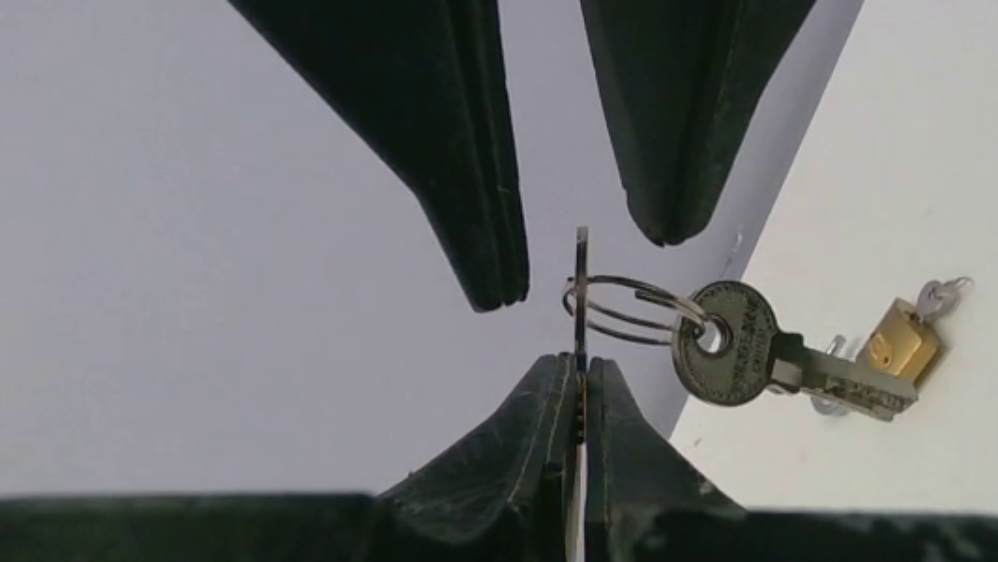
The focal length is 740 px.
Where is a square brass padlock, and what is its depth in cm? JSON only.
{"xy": [905, 345], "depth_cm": 34.5}
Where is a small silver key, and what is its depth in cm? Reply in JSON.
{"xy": [751, 356], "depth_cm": 11.9}
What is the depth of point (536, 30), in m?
0.66
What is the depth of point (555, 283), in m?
0.69
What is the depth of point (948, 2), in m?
0.48
